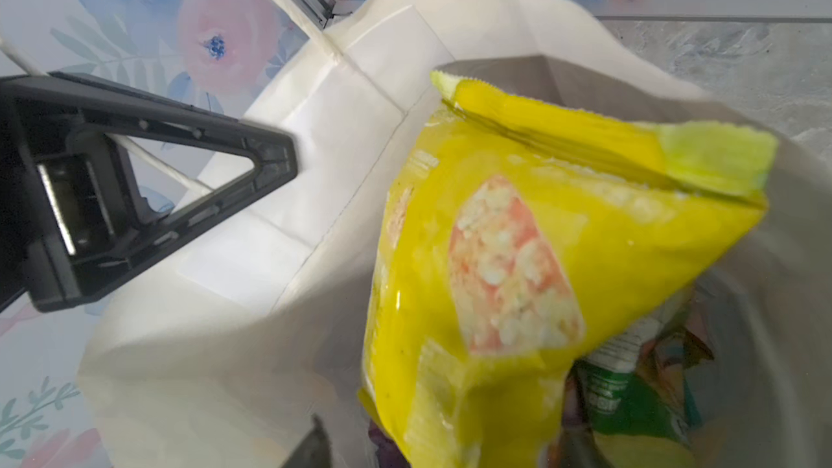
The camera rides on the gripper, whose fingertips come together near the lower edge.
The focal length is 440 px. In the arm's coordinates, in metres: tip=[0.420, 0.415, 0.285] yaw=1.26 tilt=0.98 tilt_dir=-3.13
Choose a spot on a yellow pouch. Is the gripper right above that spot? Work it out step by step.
Yellow pouch: pixel (558, 214)
Where the gripper would land: (595, 432)
Gap right in the picture: about 0.031 m, after correcting for the viewing angle (in raw pixels, the point is left of the landing spot)
Gap up in the picture: about 0.044 m
Picture right, in the arm's axes = (cos(yaw), sin(yaw)) = (cos(1.26), sin(1.26)) = (0.306, 0.952)
Picture up, in the arm's axes = (-sin(yaw), cos(yaw)) = (-0.952, 0.306)
Move = gap right * picture right + gap up * picture up = 0.031 * (0.306, 0.952) + 0.044 * (-0.952, 0.306) = (-0.032, 0.043) m
Target = tip + move = (0.420, 0.415) + (-0.032, 0.043) = (0.388, 0.458) m
Length of the move = sqrt((-0.032)^2 + 0.043^2) = 0.054 m
Lined up (within 0.02 m)? 0.054 >= 0.02, so no
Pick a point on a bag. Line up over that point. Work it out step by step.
Bag: pixel (225, 346)
Where the gripper would land: (595, 432)
Gap right in the picture: about -0.119 m
Gap up in the picture: about 0.034 m
Picture right, in the arm's axes = (cos(yaw), sin(yaw)) = (cos(1.26), sin(1.26)) = (0.306, 0.952)
Picture up, in the arm's axes = (-sin(yaw), cos(yaw)) = (-0.952, 0.306)
Move = gap right * picture right + gap up * picture up = -0.119 * (0.306, 0.952) + 0.034 * (-0.952, 0.306) = (-0.069, -0.103) m
Target = tip + move = (0.420, 0.415) + (-0.069, -0.103) = (0.351, 0.312) m
Length of the move = sqrt((-0.069)^2 + (-0.103)^2) = 0.124 m
Lined up before the move (within 0.02 m)? 0.124 >= 0.02, so no
